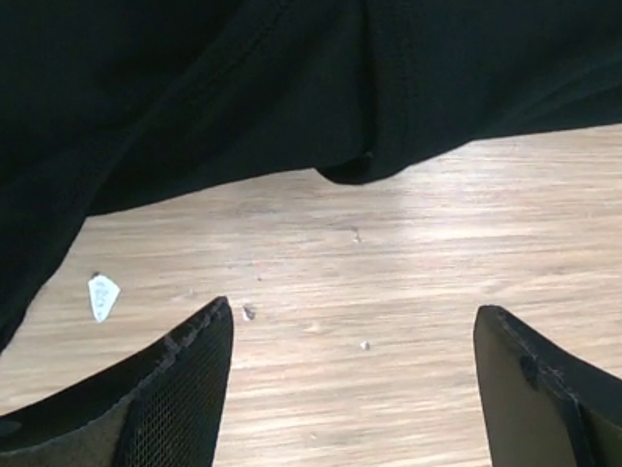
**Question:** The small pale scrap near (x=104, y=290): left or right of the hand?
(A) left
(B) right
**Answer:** (A) left

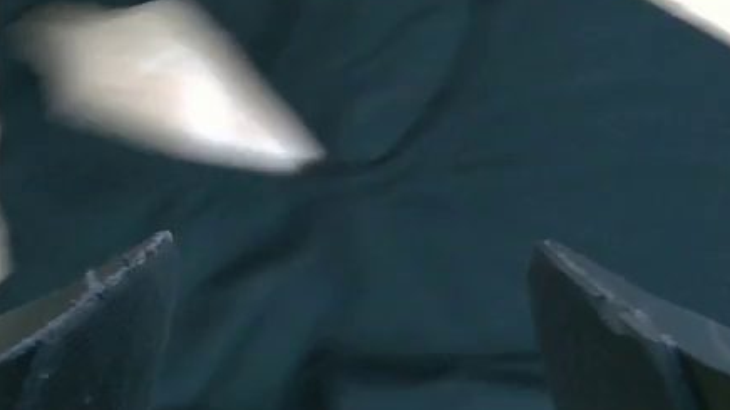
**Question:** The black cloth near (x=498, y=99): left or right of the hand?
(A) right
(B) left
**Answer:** (A) right

